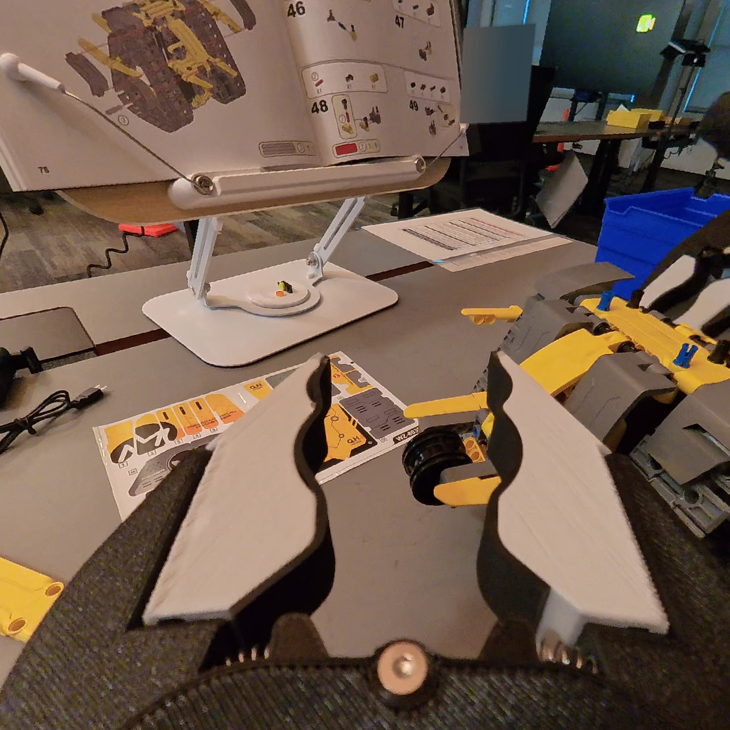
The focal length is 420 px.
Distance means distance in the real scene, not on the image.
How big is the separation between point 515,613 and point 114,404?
0.33 m

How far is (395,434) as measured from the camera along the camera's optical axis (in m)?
0.29

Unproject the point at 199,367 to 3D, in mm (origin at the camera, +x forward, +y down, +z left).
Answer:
(367, 6, 132)

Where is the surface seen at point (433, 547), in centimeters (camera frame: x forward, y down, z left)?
(21.8, 10.1, -3.9)

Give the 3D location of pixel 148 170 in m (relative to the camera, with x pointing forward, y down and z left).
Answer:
(0.274, -0.111, 0.123)

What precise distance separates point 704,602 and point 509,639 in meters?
0.03

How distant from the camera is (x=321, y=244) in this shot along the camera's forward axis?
1.635ft

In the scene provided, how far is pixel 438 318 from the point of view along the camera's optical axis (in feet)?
1.47

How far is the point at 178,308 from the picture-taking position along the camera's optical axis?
0.45 metres

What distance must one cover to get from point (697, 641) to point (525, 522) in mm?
28

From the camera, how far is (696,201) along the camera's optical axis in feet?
1.84

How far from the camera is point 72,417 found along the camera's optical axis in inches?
12.31

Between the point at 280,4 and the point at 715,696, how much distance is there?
1.327ft

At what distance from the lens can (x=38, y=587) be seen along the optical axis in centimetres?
19.9

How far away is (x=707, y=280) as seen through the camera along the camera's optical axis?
0.967 ft

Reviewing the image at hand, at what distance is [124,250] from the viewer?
271.4 cm

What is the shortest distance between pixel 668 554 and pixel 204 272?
397 mm
